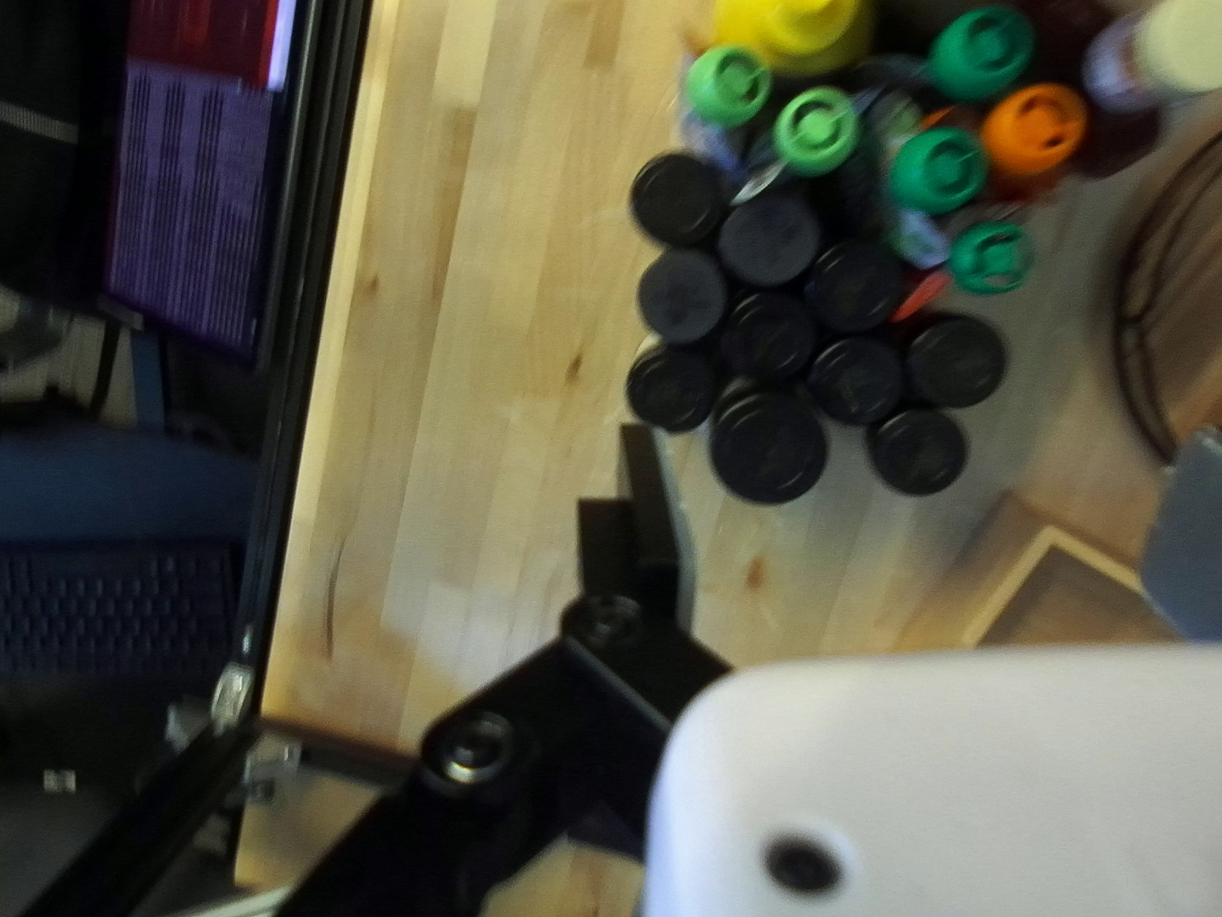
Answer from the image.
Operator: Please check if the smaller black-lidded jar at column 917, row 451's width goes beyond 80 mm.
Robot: No
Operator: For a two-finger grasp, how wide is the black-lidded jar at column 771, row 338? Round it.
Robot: 4 cm
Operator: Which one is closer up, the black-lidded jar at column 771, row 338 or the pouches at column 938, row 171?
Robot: The pouches
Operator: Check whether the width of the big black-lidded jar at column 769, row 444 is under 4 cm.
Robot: No
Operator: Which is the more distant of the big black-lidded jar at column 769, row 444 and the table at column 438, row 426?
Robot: The table
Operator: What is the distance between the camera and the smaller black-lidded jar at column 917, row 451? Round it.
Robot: 43 cm
